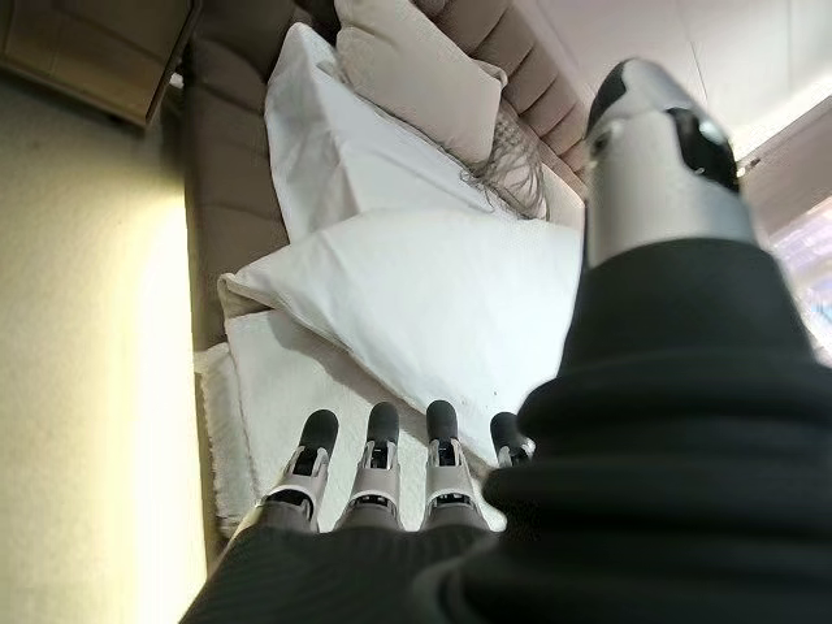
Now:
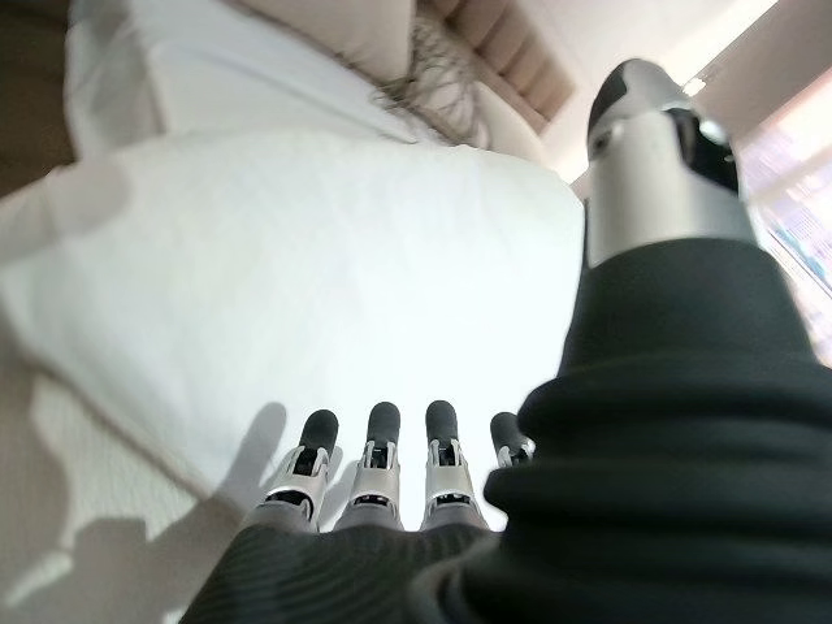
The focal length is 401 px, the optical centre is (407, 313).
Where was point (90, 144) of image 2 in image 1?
[288, 205]
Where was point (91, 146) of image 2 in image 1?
[289, 206]
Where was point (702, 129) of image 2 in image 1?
on the gripper
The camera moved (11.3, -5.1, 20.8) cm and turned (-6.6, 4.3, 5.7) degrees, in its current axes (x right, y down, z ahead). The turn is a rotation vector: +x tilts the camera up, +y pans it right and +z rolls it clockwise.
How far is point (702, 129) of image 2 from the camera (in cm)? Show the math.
Same point in image 1: it moves with the camera, so can't triangulate
Depth ≈ 7.2 cm
